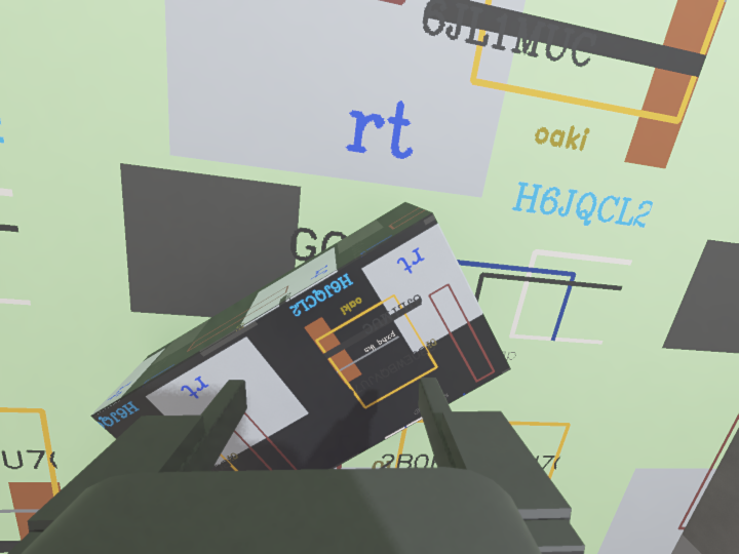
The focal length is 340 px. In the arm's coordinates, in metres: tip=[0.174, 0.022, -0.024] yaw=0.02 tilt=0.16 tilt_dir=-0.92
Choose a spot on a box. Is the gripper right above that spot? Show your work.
Box: at (326, 351)
Where the gripper would land: (331, 344)
Error right in the image: about -0.002 m
Error up in the image: about -0.003 m
Image right, in the arm's axes = (cos(yaw), sin(yaw)) = (cos(0.02), sin(0.02)) = (1.000, 0.020)
Image up, in the arm's axes = (-sin(yaw), cos(yaw)) = (-0.020, 1.000)
Move = error right * image right + error up * image up = -0.002 * (1.000, 0.020) + (-0.003) * (-0.020, 1.000) = (-0.002, -0.003) m
Target = tip + move = (0.174, 0.022) + (-0.002, -0.003) = (0.172, 0.019) m
Distance to move = sqrt((-0.002)^2 + (-0.003)^2) = 0.004 m
Lined up (within 0.02 m)? 0.004 < 0.02, so yes
